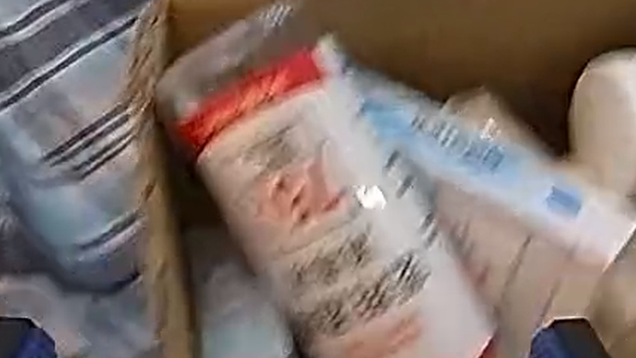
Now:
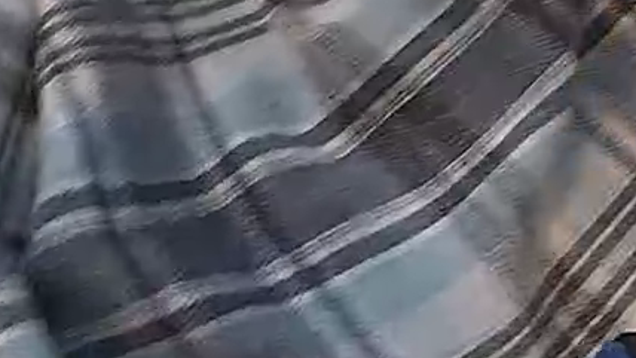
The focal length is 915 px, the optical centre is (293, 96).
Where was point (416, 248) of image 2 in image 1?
out of view
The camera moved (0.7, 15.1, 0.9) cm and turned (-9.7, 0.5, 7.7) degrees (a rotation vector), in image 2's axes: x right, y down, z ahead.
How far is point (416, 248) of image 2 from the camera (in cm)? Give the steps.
In image 1: out of view, so can't triangulate
Depth: about 17.4 cm
